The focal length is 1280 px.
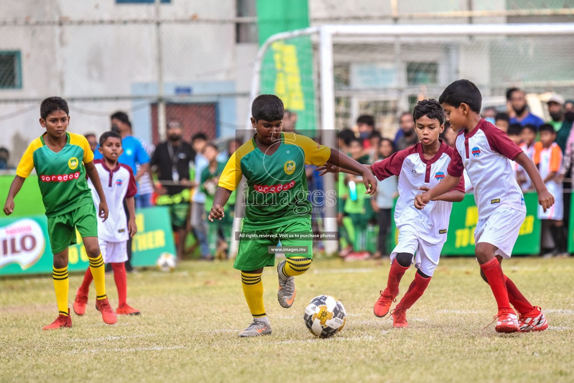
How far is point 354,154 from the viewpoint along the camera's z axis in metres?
21.4

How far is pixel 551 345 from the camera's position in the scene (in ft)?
27.0

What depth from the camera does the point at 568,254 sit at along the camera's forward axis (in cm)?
2102

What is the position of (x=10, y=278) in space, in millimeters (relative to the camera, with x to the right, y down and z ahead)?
(-4382, 1382, 20312)

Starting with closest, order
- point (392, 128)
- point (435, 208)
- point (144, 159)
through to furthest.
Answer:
point (435, 208)
point (144, 159)
point (392, 128)

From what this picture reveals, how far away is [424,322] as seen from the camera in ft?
33.7

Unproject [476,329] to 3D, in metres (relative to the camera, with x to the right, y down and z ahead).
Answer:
(1.40, 1.02, 9.50)

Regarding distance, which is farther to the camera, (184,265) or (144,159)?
(184,265)

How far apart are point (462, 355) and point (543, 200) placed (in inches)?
55.8

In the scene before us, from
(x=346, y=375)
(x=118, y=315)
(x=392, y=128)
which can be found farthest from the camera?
(x=392, y=128)

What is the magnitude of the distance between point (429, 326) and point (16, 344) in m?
3.18

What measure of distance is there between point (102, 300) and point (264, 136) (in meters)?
3.21

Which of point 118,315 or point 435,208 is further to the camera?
point 118,315

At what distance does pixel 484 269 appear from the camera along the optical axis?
30.1ft

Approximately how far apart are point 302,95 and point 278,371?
16.6 meters

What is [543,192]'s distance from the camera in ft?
28.3

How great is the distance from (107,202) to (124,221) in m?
0.27

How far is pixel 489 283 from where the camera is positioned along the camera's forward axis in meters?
9.12

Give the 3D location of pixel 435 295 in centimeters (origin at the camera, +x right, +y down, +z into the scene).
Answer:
(158, 110, 1366)

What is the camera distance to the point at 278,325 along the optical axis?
10703mm

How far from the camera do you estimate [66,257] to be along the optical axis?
466 inches

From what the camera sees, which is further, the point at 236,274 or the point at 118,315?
the point at 236,274

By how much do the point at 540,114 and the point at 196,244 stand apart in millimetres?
7865
